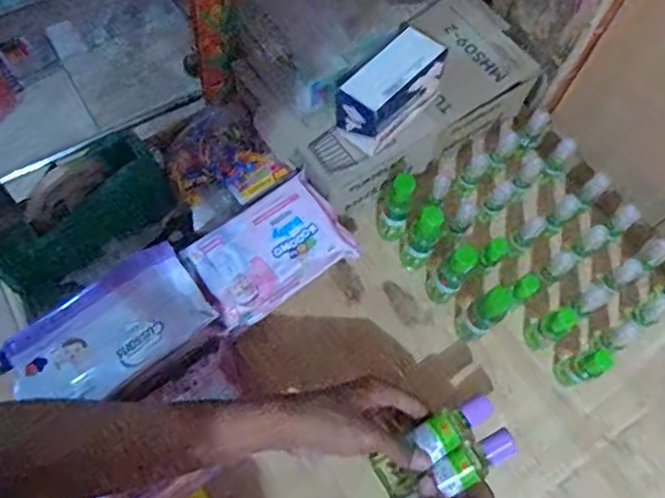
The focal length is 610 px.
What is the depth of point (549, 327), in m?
0.599
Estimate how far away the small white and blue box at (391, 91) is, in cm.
63.0
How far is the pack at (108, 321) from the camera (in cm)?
56.0
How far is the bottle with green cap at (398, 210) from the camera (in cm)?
64.8
